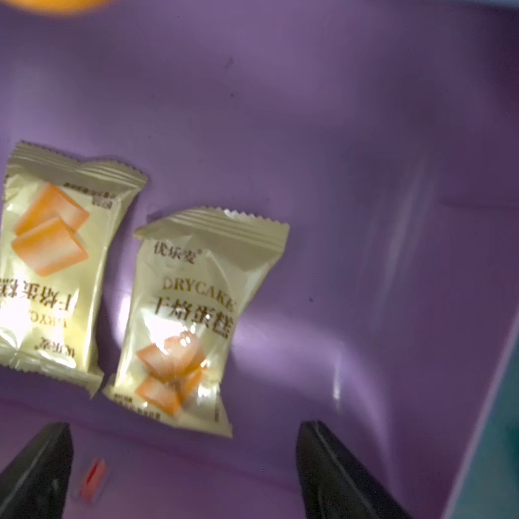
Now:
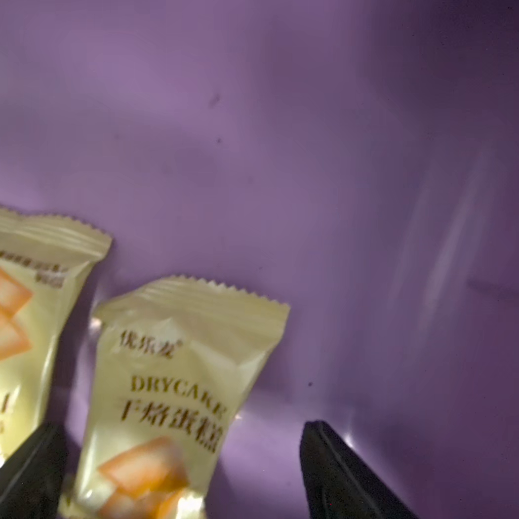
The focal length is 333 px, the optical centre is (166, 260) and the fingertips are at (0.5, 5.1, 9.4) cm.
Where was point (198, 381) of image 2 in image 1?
[214, 282]
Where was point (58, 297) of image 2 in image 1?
[107, 217]
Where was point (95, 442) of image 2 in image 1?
[134, 331]
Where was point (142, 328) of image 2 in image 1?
[171, 240]
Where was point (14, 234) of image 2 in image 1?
[75, 172]
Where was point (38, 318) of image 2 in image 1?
[93, 234]
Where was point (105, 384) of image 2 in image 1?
[143, 284]
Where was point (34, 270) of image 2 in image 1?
[91, 196]
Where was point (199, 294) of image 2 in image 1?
[216, 218]
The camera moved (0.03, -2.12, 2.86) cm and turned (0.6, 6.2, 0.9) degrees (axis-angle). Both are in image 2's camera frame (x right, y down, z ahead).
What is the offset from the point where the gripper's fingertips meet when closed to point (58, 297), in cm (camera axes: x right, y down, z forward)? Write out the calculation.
Match in image 1: (107, 217)
Lens distortion: small, but non-square pixels can throw off triangulation
Depth by eye ≈ 9.9 cm
Right of the camera = (x - centre x) · depth / focal length = (58 - 166) · 9.9 / 333 = -3.2 cm
Down from the camera = (y - centre y) · depth / focal length = (297 - 260) · 9.9 / 333 = 1.1 cm
Offset = (right, down, depth) - fingertips = (-3.2, 1.1, 9.9) - (0.5, 5.1, 9.4) = (-3.7, -4.0, 0.5) cm
Is that point where the fingertips would close? no
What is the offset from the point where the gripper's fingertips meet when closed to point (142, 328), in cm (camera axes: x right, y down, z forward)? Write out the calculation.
Match in image 1: (171, 240)
Lens distortion: small, but non-square pixels can throw off triangulation
Depth by eye ≈ 10.0 cm
Right of the camera = (x - centre x) · depth / focal length = (142 - 166) · 10.0 / 333 = -0.7 cm
Down from the camera = (y - centre y) · depth / focal length = (328 - 260) · 10.0 / 333 = 2.0 cm
Offset = (right, down, depth) - fingertips = (-0.7, 2.0, 10.0) - (0.5, 5.1, 9.4) = (-1.2, -3.1, 0.6) cm
Is that point where the fingertips would close? no
